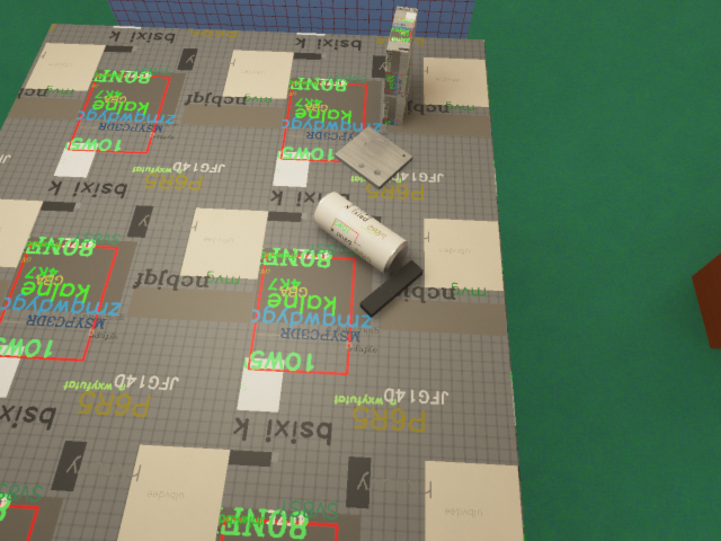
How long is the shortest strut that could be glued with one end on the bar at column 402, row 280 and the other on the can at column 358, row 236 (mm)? 5 millimetres.
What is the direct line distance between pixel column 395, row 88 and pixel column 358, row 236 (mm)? 245 millimetres.
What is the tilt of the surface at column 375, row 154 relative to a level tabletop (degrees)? 9 deg.
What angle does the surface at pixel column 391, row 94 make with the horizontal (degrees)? 90 deg.
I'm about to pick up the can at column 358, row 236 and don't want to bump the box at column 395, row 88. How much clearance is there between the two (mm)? 175 millimetres.
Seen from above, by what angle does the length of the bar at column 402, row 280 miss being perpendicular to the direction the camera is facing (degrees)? 42 deg.
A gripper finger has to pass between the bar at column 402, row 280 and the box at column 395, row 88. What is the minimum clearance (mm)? 251 millimetres.
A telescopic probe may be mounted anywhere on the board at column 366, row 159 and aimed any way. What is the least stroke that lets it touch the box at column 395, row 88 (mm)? 24 millimetres.
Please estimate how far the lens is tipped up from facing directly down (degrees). 28 deg.
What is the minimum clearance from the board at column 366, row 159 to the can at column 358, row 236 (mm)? 63 millimetres.
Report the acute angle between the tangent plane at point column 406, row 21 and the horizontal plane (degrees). 0 deg.
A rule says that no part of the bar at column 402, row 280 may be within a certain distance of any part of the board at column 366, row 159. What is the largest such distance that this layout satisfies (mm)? 133 millimetres.
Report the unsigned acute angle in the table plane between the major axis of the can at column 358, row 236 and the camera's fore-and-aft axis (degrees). 50 deg.
